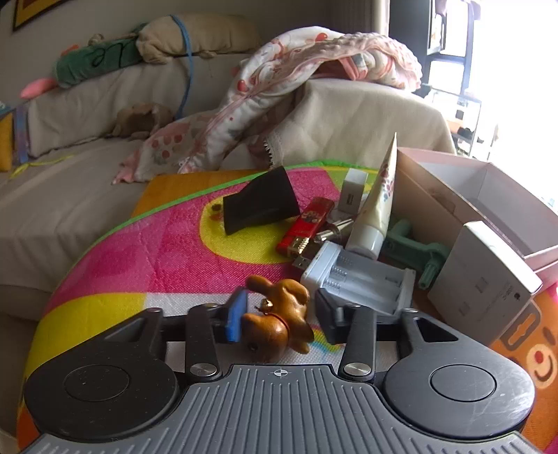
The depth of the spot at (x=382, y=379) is six centimetres.
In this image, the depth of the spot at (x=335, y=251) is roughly eighteen centimetres.
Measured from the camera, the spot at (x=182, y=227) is twenty-three centimetres away.
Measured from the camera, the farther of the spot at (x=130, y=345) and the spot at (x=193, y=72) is the spot at (x=193, y=72).
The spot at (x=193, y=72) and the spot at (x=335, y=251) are eighty-nine centimetres apart.
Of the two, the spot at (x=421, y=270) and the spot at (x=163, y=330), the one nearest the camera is the spot at (x=163, y=330).
